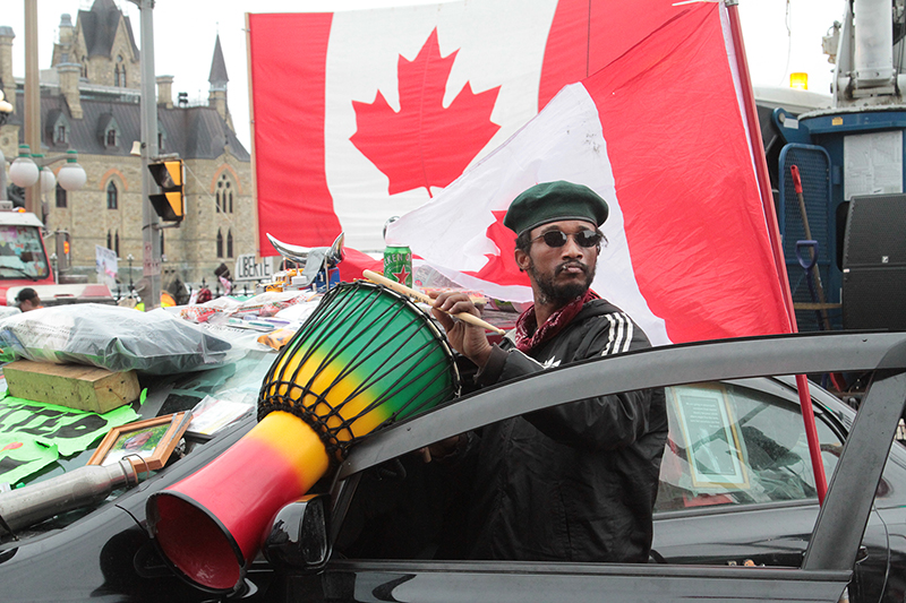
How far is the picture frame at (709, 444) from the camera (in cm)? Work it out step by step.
Edges: (706, 384), (706, 492)
Actual size ≈ 37.1 cm
Size in the image = 492 − 384 = 108 px
Focal length ≈ 720 px
Depth = focal length × actual size / size in the image = 720 × 37.1 / 108 = 247.3 cm
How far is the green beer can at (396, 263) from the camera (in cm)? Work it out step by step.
Edges: (406, 246), (406, 286)
Actual size ≈ 20.1 cm
Size in the image = 286 − 246 = 40 px
Depth = focal length × actual size / size in the image = 720 × 20.1 / 40 = 361.8 cm
